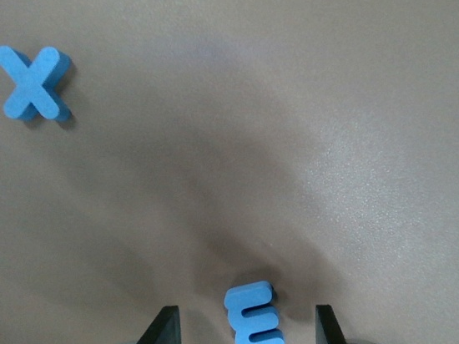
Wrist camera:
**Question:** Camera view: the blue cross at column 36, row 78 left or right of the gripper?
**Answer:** left

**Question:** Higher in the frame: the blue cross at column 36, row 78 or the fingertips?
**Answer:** the blue cross at column 36, row 78

